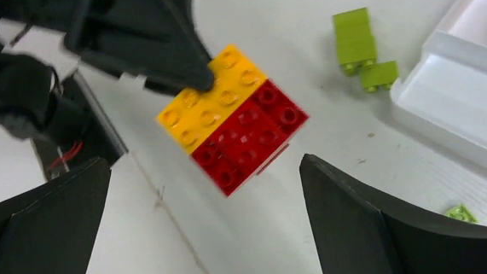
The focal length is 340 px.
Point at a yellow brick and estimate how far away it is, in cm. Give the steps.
Location: (194, 115)
Edges: (172, 137), (248, 60)
Size in the image = sqrt((248 - 172)^2 + (137 - 60)^2) = 108 px
True size: about 6.3 cm
Distance = focal length * true size / size in the image = 340 * 6.3 / 108 = 19.8 cm
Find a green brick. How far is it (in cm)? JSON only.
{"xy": [381, 75], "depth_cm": 29.9}
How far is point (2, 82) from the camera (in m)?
0.361
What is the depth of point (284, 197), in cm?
32.8
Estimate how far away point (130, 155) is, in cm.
43.0
